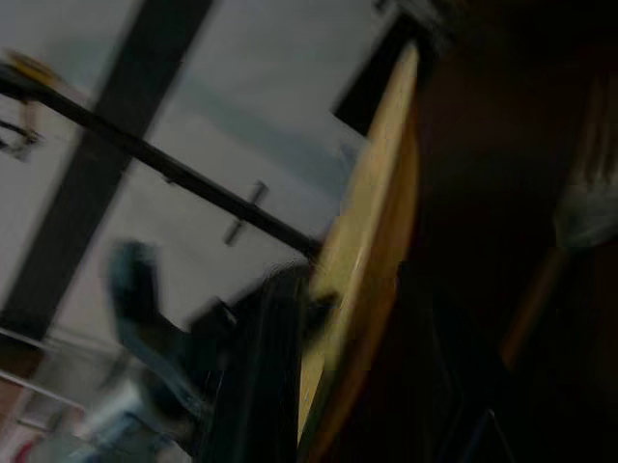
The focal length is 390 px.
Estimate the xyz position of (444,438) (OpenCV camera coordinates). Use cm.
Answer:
(2.4, 3.7, 6.8)

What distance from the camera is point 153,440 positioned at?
0.26 metres

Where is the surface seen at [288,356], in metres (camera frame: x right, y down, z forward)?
(-0.004, 0.024, 0.073)

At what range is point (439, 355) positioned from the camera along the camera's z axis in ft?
0.25

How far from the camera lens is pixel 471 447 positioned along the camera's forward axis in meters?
0.07

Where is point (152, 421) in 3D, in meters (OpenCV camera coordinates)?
(-0.102, 0.127, 0.251)

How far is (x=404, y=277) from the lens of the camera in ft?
0.34

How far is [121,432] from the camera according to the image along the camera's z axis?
25.5 centimetres

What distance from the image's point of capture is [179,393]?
23.1 cm

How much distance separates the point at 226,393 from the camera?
0.07 meters

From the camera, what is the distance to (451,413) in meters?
0.07

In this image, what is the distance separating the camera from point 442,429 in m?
0.07
